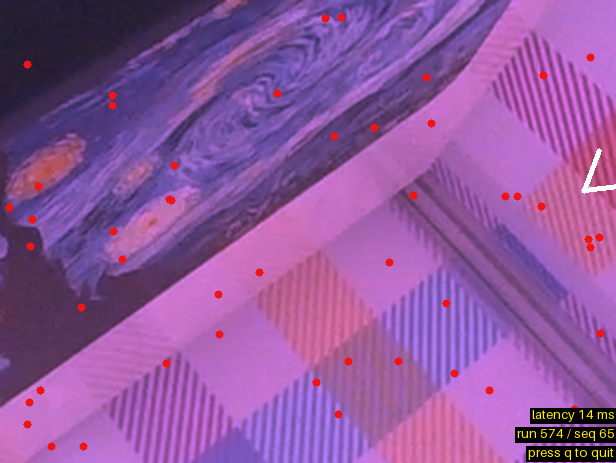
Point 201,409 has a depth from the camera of 84.2 cm.
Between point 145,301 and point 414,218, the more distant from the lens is point 414,218.
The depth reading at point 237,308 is 86.6 cm.
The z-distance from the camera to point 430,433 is 88.7 cm.
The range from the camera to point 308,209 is 67.8 cm.
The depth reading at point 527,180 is 84.6 cm.
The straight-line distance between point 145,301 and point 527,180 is 66.1 cm.
